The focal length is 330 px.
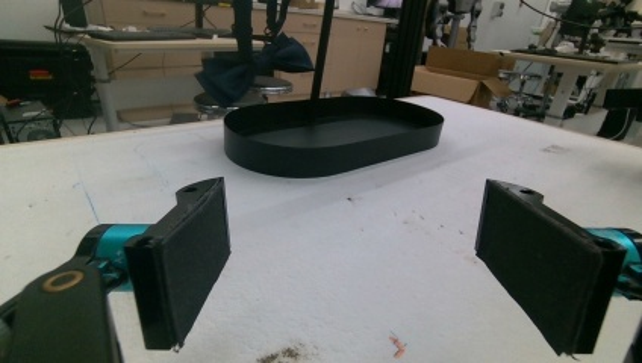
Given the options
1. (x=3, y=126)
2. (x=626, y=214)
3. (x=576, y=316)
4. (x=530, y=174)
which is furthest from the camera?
(x=3, y=126)

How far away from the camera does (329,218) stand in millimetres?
246

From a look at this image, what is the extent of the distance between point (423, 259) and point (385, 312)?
56 mm

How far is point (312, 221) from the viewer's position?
0.791 feet

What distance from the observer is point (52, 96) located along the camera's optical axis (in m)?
2.20

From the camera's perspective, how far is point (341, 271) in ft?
0.64

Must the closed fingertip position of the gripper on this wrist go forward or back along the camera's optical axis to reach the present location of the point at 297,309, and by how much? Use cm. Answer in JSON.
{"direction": "forward", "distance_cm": 5.3}

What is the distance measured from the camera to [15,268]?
0.18 m

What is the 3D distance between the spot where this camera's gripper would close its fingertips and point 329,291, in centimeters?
8.5

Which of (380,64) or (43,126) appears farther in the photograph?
(380,64)

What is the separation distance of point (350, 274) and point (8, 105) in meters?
1.87

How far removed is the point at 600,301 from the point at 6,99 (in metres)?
2.93

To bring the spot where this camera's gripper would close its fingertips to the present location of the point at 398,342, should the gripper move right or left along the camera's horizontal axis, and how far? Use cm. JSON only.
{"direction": "right", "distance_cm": 2.7}

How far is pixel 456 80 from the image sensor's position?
203.2cm

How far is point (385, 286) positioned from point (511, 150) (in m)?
0.34

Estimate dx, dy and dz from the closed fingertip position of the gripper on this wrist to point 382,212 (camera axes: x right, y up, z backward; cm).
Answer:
(3.9, -1.7, -14.7)

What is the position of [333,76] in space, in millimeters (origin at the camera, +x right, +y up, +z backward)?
(115, 956, -2983)

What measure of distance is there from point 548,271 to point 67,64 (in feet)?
9.35

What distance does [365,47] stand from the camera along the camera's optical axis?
310.8 cm

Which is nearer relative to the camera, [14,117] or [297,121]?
[297,121]

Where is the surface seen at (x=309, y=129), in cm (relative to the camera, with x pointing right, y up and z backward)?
(-1.5, 6.9, -43.7)

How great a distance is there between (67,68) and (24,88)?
0.895 ft

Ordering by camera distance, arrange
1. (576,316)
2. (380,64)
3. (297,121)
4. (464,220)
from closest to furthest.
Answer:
(576,316), (464,220), (297,121), (380,64)

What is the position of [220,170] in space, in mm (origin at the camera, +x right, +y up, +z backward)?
(-94, 11, -305)

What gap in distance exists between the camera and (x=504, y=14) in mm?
3334

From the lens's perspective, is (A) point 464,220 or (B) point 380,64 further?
(B) point 380,64

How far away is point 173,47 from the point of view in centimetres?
130.7
